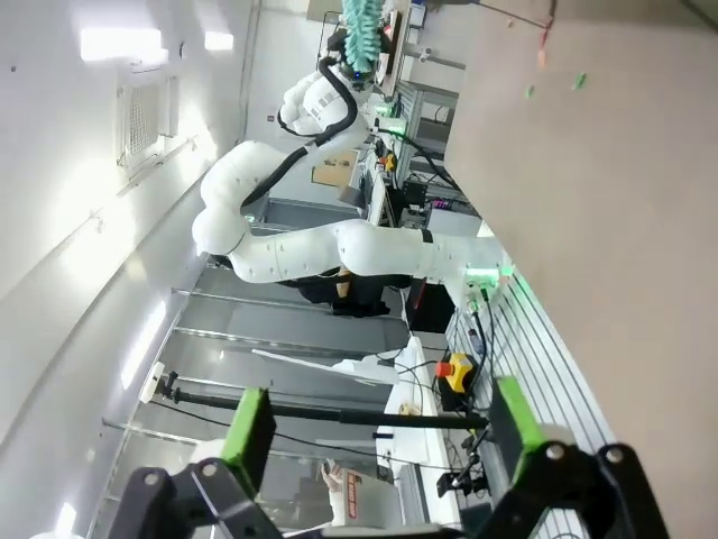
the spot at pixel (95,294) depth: 231 cm.
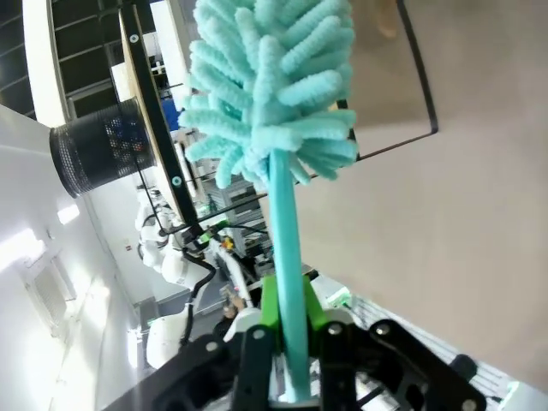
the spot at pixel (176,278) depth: 107 cm.
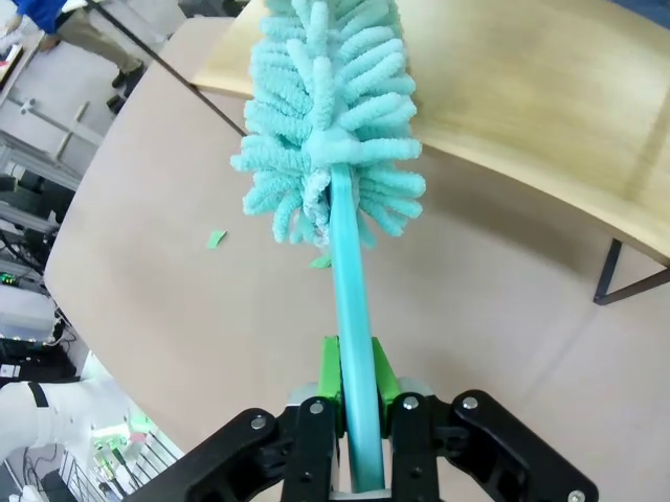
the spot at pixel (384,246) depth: 38 cm.
